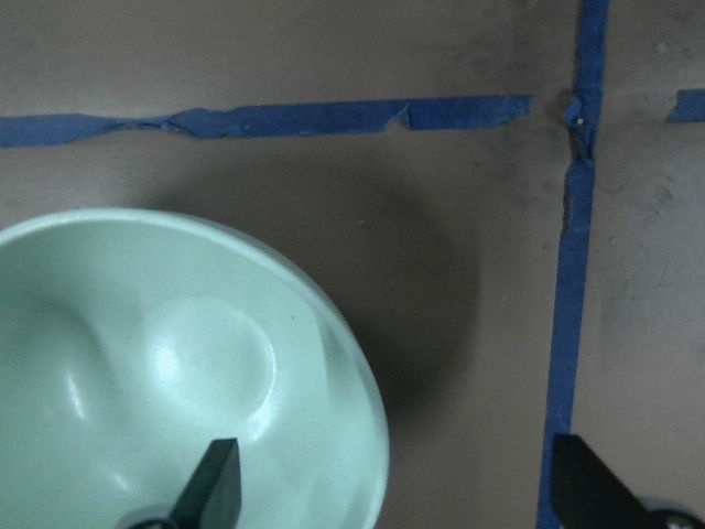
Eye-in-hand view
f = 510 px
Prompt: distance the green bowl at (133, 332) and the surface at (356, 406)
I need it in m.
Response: 0.083 m

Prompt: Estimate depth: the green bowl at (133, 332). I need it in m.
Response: 0.179 m

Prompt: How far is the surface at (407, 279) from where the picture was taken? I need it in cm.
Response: 18.0 cm

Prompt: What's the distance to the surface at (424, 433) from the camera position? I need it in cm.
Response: 19.8 cm

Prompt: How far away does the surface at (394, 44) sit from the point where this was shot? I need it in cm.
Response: 15.9 cm

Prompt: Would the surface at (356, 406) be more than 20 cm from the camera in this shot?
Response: no

